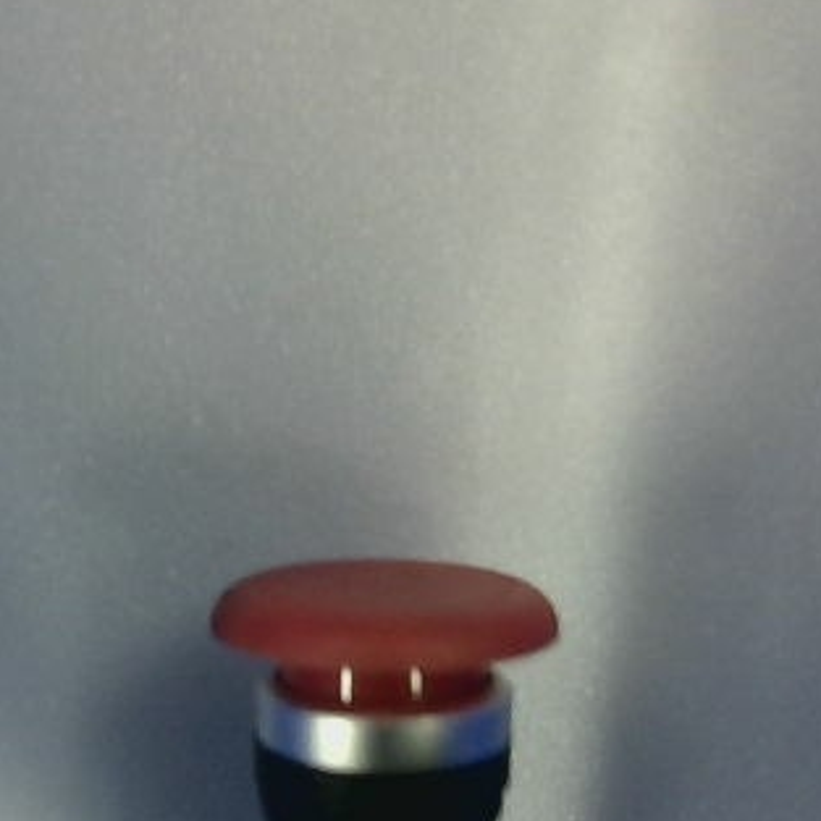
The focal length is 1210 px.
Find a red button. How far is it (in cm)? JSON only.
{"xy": [376, 636], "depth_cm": 14.1}
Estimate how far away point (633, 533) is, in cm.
16.5
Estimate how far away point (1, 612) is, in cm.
17.2
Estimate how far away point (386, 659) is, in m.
0.140
